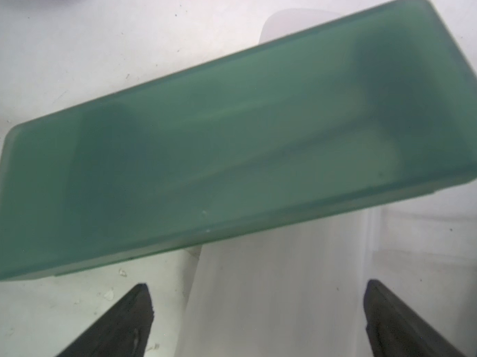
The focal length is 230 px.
(1) distance left right from fingers to the dark green pencil case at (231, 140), in meters?
Solution: 0.009 m to the left
(2) Tell me the along-axis distance from the gripper's tips to the dark green pencil case. (Unit: meters)
Solution: 0.023 m
